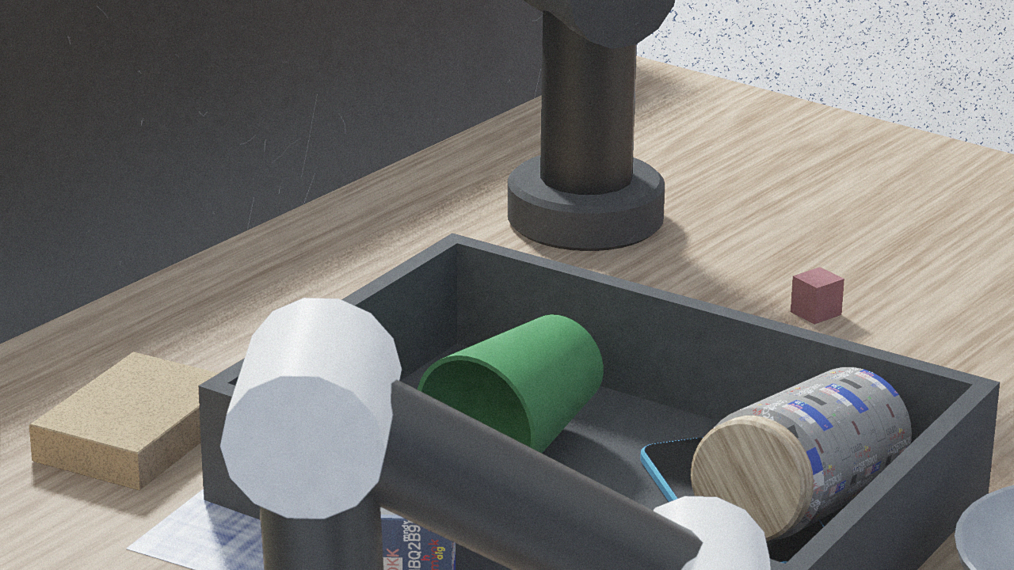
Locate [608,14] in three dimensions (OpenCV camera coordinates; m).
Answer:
(0.069, -0.185, 1.721)

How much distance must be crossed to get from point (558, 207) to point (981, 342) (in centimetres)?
31.4

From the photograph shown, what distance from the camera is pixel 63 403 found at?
1.517m

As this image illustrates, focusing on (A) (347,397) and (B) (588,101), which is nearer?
(A) (347,397)

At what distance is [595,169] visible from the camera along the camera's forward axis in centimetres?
178.6

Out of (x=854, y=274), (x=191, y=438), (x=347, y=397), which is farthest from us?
(x=854, y=274)

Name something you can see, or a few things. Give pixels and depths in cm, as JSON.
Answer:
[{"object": "box", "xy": [124, 422], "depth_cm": 149.6}, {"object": "block", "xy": [817, 295], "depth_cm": 167.6}]

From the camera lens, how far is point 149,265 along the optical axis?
73.88 inches

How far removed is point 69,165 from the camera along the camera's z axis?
178.0cm

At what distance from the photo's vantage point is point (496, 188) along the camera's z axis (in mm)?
1894

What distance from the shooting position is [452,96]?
2126mm

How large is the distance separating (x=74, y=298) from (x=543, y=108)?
36.7cm

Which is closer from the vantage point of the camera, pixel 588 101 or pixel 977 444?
pixel 977 444

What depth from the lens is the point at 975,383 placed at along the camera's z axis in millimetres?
1443

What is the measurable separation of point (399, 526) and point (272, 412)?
462 mm

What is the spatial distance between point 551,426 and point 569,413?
0.027 m

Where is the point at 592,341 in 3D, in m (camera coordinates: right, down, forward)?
(0.051, 0.034, 1.513)

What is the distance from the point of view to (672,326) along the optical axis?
5.068ft
